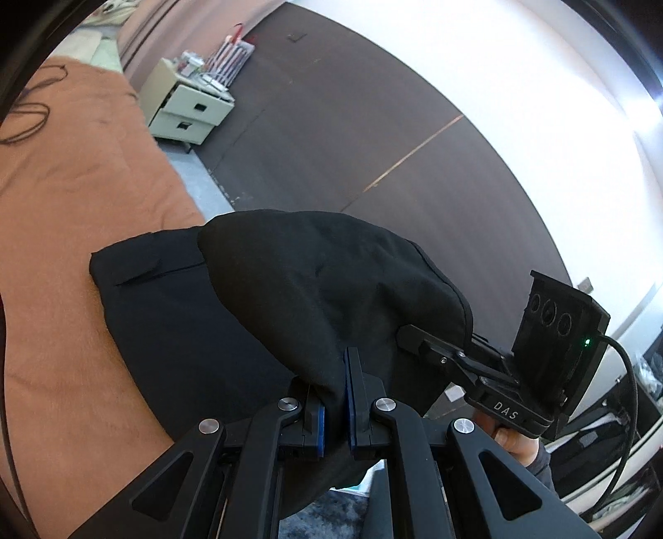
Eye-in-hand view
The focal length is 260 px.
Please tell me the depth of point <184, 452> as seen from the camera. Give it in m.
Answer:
0.052 metres
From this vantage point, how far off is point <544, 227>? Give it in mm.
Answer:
784 millimetres
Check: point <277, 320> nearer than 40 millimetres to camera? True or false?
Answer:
False
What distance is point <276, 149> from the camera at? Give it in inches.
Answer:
39.9 inches
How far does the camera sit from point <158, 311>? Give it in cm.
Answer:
19.1 centimetres
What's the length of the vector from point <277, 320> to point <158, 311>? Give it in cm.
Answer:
16.8 centimetres
